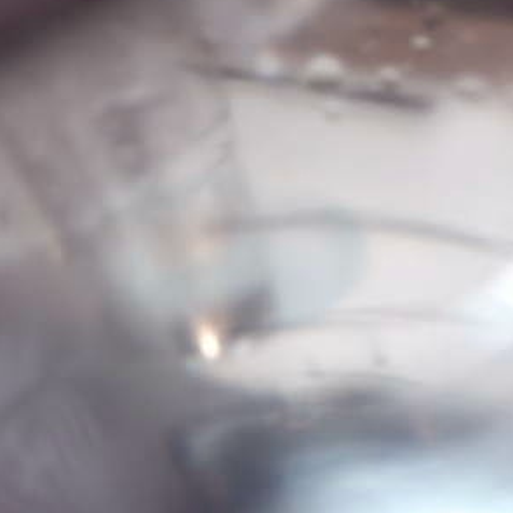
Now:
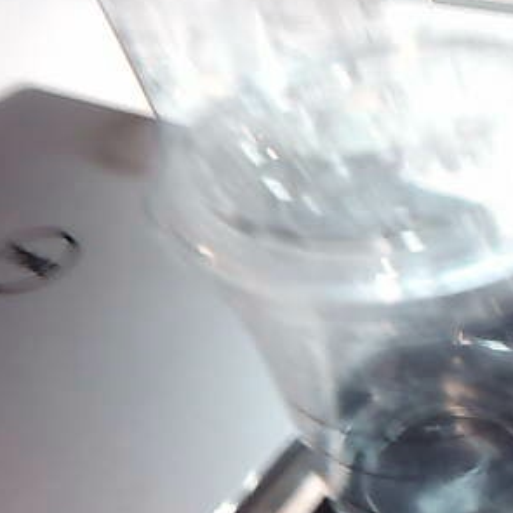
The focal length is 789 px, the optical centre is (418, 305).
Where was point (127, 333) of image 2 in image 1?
out of view
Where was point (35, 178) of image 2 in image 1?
out of view
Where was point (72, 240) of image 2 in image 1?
out of view
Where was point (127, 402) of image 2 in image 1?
out of view
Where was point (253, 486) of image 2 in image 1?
out of view
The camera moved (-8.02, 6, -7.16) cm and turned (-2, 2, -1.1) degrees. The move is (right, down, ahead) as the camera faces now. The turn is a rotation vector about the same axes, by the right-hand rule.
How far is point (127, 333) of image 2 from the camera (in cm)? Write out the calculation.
Same point in image 1: out of view, so can't triangulate
Depth by eye ≈ 28.9 cm
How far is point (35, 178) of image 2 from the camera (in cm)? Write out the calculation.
Same point in image 1: out of view, so can't triangulate
Depth by eye ≈ 38.5 cm
